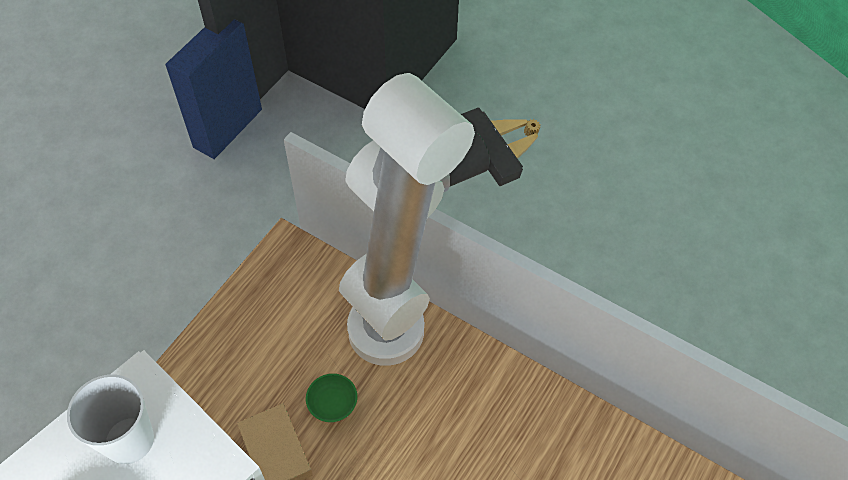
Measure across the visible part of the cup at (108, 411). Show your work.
Physical span ≈ 10.0 cm
Opposite edges: (76, 392), (153, 439)
Apparent span = √((153 − 76)² + (439 − 392)²) = 90 px
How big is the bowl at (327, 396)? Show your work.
Physical span ≈ 7.8 cm
Opposite edges: (308, 390), (355, 405)
Apparent span = √((355 − 308)² + (405 − 390)²) = 49 px
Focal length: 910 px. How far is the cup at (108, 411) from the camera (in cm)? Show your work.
Depth = focal length × physical span / apparent span = 910 × 10.0 / 90 = 101.1 cm
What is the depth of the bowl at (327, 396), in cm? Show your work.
Depth = focal length × physical span / apparent span = 910 × 7.8 / 49 = 144.9 cm
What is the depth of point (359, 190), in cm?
128.1
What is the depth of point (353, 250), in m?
1.70
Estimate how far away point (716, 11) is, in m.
3.19
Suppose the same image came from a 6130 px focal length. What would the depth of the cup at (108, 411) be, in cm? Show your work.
Depth = focal length × physical span / apparent span = 6130 × 10.0 / 90 = 681.1 cm
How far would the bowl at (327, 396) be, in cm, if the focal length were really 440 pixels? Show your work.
Depth = focal length × physical span / apparent span = 440 × 7.8 / 49 = 70.0 cm
